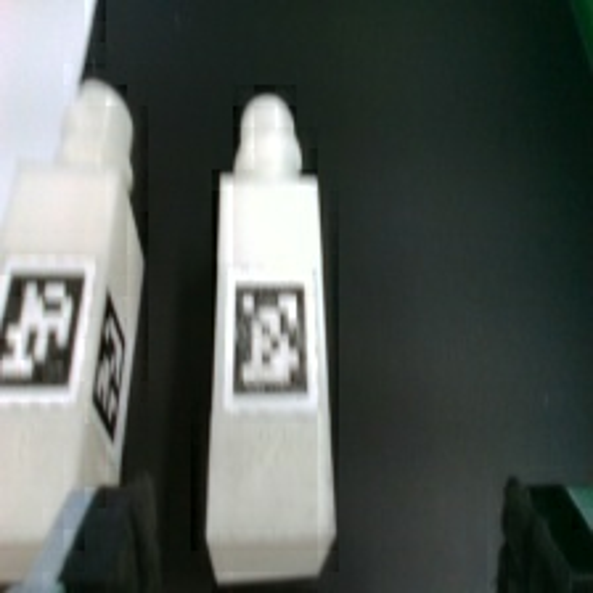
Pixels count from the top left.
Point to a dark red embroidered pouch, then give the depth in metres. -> I don't see the dark red embroidered pouch anywhere in the frame.
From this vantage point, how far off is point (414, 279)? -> 0.157 m
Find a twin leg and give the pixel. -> (67, 292)
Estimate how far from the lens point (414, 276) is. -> 0.158 m
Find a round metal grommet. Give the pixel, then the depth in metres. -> The camera can't see the round metal grommet from here.
